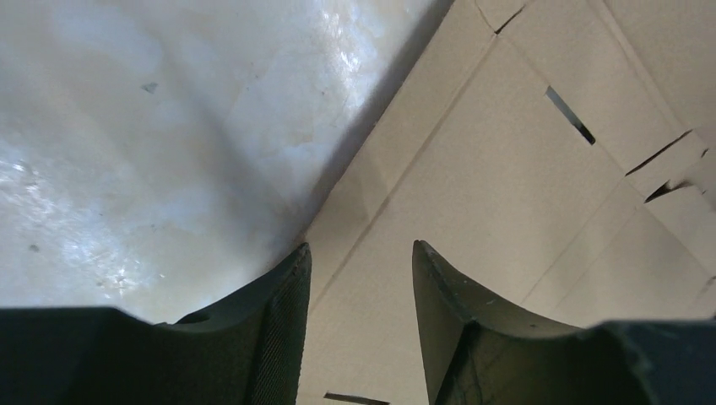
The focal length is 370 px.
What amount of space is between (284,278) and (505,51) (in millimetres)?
136

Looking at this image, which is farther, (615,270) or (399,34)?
(615,270)

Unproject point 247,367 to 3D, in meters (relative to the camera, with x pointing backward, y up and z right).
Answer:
(-0.066, -0.030, -0.021)

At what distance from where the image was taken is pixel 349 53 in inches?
5.29

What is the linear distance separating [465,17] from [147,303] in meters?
0.169

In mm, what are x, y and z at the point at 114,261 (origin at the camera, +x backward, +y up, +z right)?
(-128, -21, -88)

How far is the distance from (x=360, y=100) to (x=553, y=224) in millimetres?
143

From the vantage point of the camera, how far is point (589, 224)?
224 mm

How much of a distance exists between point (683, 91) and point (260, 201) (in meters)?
0.231

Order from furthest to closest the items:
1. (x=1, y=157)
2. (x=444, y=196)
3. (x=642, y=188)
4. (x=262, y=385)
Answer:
(x=642, y=188) > (x=444, y=196) > (x=1, y=157) > (x=262, y=385)

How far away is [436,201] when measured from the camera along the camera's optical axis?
179mm

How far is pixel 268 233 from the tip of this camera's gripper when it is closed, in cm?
4.0

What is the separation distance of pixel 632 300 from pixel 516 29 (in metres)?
0.232

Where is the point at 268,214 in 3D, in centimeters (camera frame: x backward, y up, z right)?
(-14.6, -0.5, -3.8)

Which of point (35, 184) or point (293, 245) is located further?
point (293, 245)

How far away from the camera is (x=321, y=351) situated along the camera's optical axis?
18.9cm

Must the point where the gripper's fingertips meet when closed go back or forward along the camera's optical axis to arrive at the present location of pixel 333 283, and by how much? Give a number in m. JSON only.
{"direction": "forward", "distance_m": 0.025}

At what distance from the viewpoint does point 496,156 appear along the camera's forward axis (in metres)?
0.181

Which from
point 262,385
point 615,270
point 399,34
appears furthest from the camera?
point 615,270

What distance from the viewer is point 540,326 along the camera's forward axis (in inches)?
2.69

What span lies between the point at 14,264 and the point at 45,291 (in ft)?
0.043

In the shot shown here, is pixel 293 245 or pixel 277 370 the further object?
pixel 293 245

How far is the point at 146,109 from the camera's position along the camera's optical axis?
0.113 m

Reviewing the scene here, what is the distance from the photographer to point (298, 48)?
12.6 cm

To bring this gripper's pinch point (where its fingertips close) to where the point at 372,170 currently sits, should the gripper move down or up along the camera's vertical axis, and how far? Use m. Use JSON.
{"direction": "up", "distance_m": 0.033}

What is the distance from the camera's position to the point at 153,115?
11.5 cm

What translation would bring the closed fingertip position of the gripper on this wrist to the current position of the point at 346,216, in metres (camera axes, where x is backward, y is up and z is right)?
(-0.014, 0.013, -0.008)
